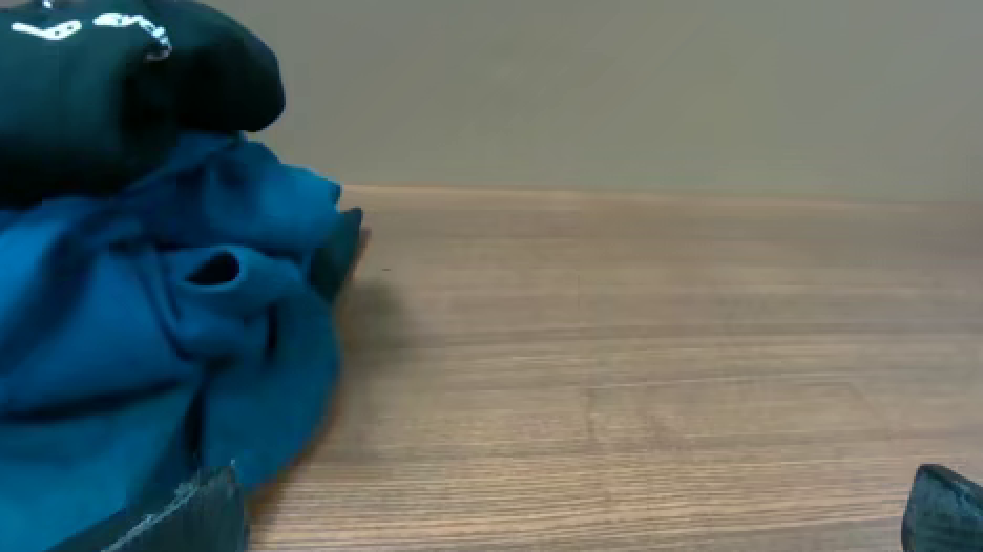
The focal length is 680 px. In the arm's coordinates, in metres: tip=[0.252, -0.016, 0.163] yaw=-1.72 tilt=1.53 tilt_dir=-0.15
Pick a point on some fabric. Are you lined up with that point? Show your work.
Fabric: pixel (59, 87)
Where the gripper would land if lowered straight down: below the picture
Gap right in the picture ≈ -0.183 m
Gap up in the picture ≈ 0.169 m
Picture right, in the arm's axes = (cos(yaw), sin(yaw)) = (cos(-1.72), sin(-1.72)) = (-0.149, -0.989)
Picture up, in the arm's axes = (-sin(yaw), cos(yaw)) = (0.989, -0.149)
Move = gap right × picture right + gap up × picture up = -0.183 × (-0.149, -0.989) + 0.169 × (0.989, -0.149) = (0.194, 0.156) m
Target = tip + move = (0.252, -0.016) + (0.194, 0.156) = (0.446, 0.140) m
Length of the move = √(0.194² + 0.156²) = 0.249 m
Lined up (within 0.02 m)? 0.249 ≥ 0.02, so no
